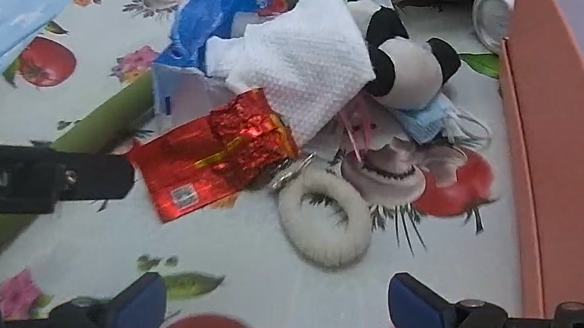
Question: If the aim is to nudge the panda plush so it ends up further from the torn blue pack, should the gripper contact the panda plush on its left or right side from the camera's perspective?
Answer: left

Question: Which side of the panda plush would I tap, left or right as seen in the image, to move it farther from the torn blue pack?
Answer: left

Question: To pass between the red foil packet seen at (x=218, y=154) and the white tissue without going around either, which side of the white tissue should the fingers skim past, right or left?
Answer: left

